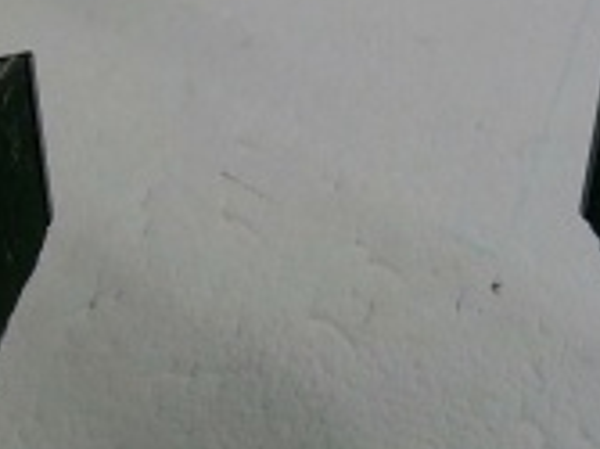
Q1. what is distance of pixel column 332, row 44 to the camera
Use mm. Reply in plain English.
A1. Around 207 mm.

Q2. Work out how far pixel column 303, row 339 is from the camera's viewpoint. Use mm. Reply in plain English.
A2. I'd say 162 mm.

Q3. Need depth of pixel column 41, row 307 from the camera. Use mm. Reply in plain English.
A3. Maybe 156 mm.

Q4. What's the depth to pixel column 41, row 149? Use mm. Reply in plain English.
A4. About 105 mm from the camera.

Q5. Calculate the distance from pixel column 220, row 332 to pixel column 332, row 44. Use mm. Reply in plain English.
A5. Best guess: 88 mm.

